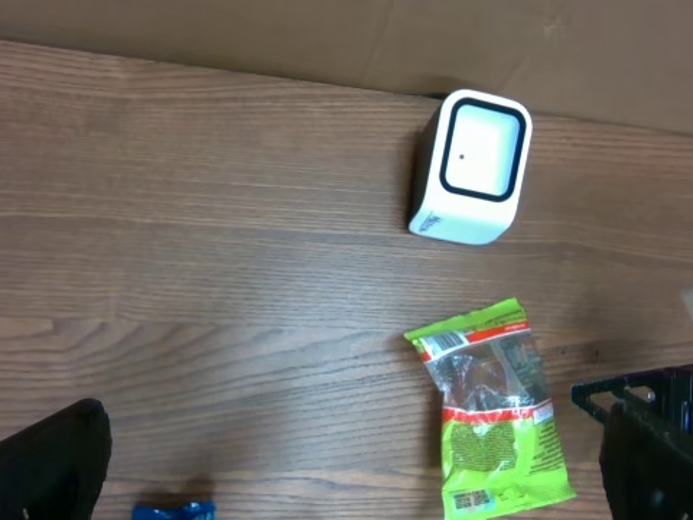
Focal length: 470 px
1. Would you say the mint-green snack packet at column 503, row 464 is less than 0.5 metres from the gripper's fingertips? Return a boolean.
True
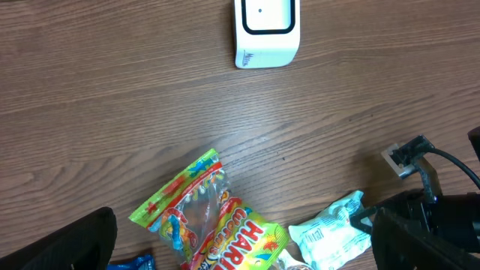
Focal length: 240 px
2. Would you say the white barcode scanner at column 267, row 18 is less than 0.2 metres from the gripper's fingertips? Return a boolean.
False
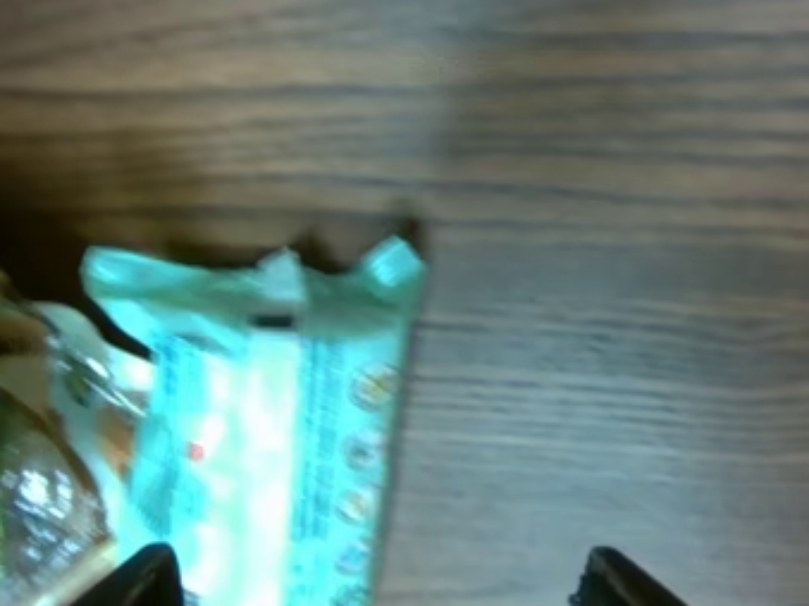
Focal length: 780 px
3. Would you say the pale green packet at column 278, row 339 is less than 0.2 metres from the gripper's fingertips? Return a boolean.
True
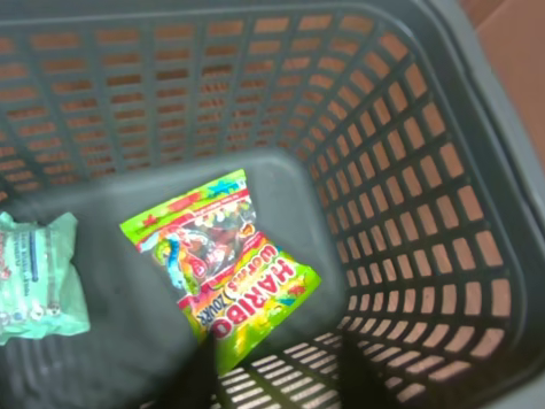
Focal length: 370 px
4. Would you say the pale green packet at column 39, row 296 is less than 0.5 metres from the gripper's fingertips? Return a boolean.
True
